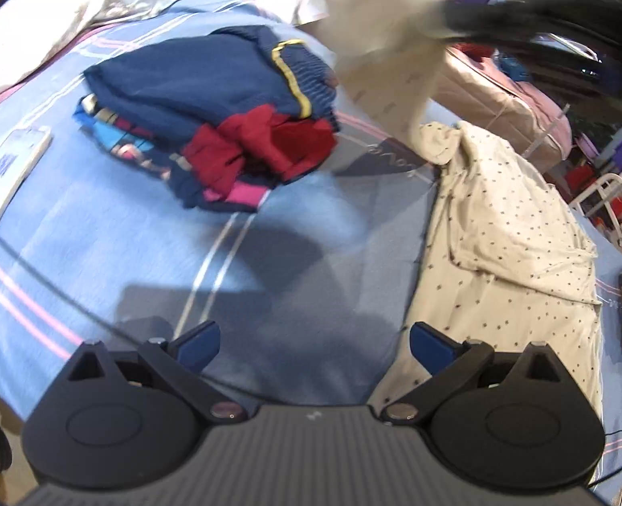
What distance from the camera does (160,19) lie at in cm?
35.5

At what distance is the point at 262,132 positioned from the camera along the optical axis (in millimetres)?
205

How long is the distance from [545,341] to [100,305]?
18.37 inches

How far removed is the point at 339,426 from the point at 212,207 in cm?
20.5

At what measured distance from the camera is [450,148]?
367 mm

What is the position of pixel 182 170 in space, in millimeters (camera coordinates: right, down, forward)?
(-97, -62, 206)

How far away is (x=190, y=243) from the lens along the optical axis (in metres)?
0.21

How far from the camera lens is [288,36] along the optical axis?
1.354ft

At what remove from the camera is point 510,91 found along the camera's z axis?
86.7 centimetres

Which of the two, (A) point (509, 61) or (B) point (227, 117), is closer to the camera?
(B) point (227, 117)

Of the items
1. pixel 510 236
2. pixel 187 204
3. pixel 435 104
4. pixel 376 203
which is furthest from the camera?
pixel 435 104

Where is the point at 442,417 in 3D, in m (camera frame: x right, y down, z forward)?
(0.029, 0.037, 0.055)

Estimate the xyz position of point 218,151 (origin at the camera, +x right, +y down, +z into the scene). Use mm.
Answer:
(-66, -72, 199)

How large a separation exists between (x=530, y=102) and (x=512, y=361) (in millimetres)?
1389

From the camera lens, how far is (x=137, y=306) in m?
0.18

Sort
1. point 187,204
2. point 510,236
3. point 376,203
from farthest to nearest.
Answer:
point 510,236 → point 376,203 → point 187,204

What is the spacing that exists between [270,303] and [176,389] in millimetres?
149

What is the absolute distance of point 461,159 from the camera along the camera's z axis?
1.231 feet

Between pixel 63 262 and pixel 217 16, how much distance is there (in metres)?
0.48

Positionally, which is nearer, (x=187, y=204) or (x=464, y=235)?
(x=187, y=204)

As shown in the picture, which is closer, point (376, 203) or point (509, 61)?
point (376, 203)

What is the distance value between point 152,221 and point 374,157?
0.801ft

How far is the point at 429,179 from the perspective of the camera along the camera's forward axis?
343 millimetres
